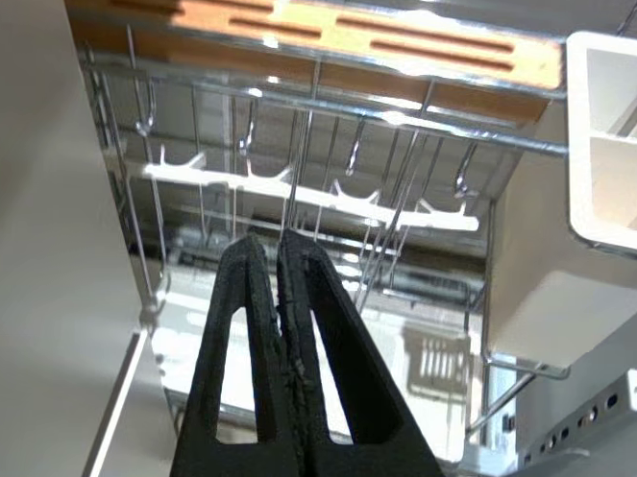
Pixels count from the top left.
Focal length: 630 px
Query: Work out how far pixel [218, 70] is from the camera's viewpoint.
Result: The camera is 44.1 centimeters from pixel [218, 70].
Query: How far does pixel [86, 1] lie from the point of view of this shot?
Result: It's about 42.0 centimeters away.
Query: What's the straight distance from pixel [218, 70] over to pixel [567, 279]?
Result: Just about 26.2 centimeters.
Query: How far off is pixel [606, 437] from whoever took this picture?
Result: Close to 56.9 centimeters.
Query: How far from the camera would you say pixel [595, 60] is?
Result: Depth: 43.0 centimeters.
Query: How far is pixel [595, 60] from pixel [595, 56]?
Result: I'd say 0.3 centimeters.
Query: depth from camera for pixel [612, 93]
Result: 44.1 centimeters.
